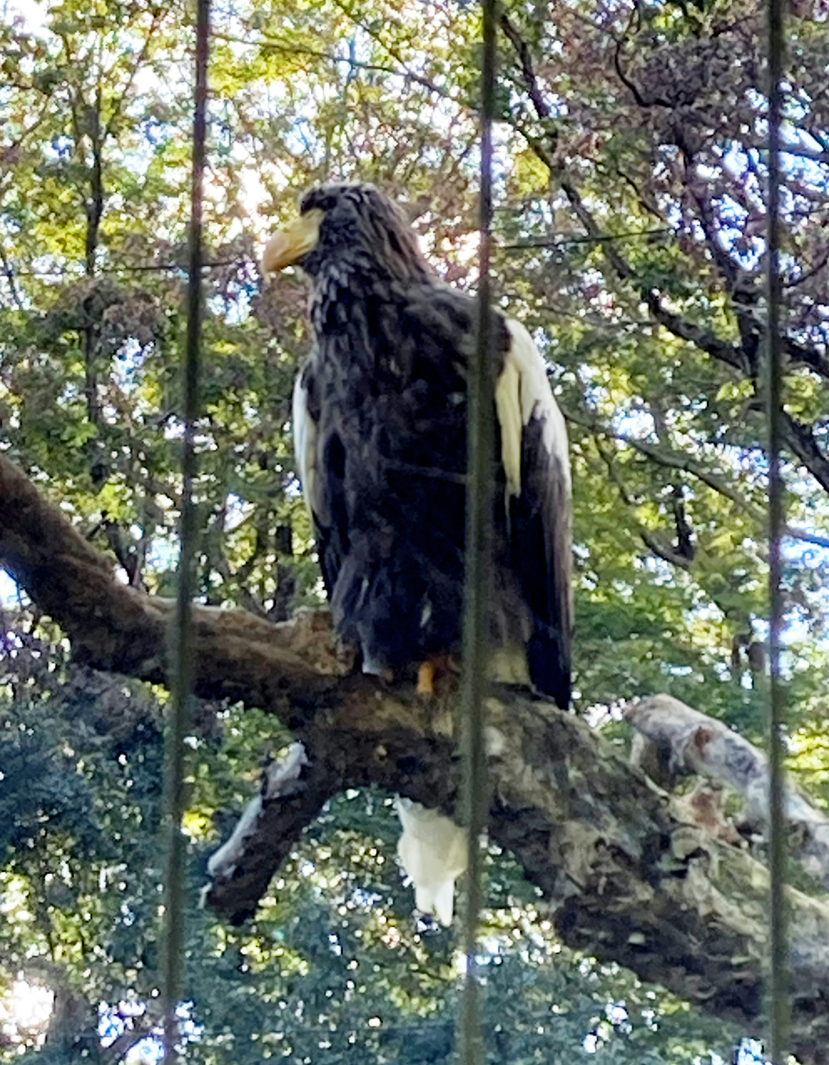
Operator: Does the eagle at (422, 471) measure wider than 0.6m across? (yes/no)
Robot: no
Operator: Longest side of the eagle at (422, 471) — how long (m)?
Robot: 0.88
